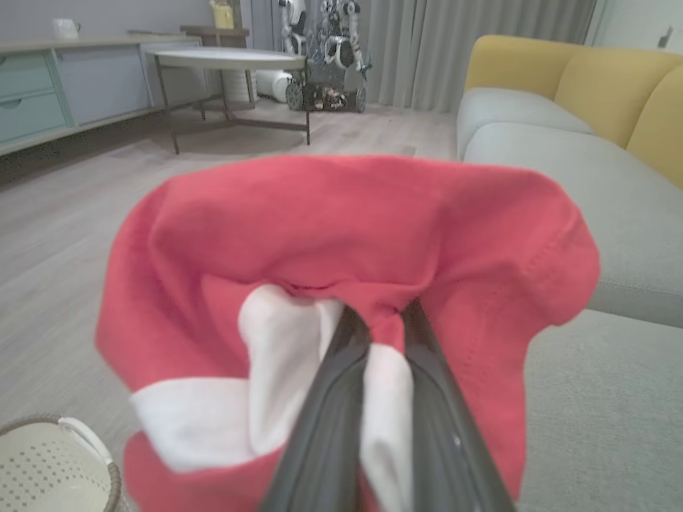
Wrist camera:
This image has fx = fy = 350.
### Does the surface at x=283, y=124 lie farther from the camera than the surface at x=54, y=387?
Yep

### Does the surface at x=218, y=108 lie farther from the camera than the surface at x=570, y=99?
Yep

### Does the surface at x=622, y=242 lie farther from the camera than the surface at x=106, y=56?
Nope

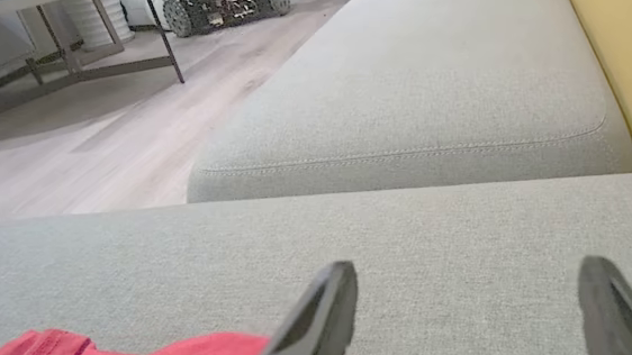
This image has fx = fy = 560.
### Does the surface at x=319, y=184 lie farther from the camera than the surface at x=222, y=116?
Nope

### Does the surface at x=525, y=247 lie farther from the camera than the surface at x=262, y=136?
Nope

### Does the surface at x=63, y=36 lie farther from the camera than the surface at x=43, y=120?
Yep

